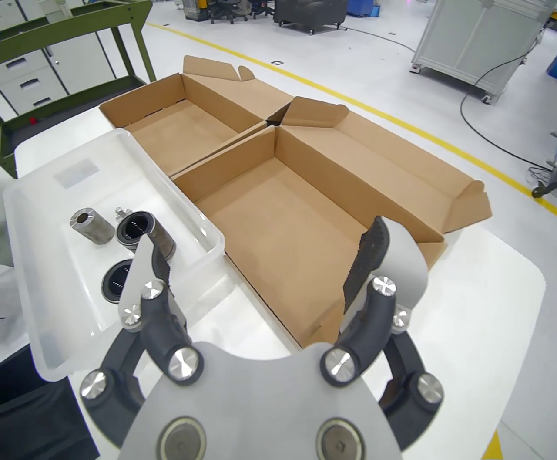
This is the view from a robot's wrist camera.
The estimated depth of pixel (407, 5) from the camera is 505 cm.
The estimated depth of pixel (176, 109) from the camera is 54 cm.
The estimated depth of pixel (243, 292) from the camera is 29 cm.
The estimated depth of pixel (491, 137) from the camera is 156 cm.
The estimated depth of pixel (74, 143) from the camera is 48 cm.
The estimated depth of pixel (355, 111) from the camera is 171 cm.
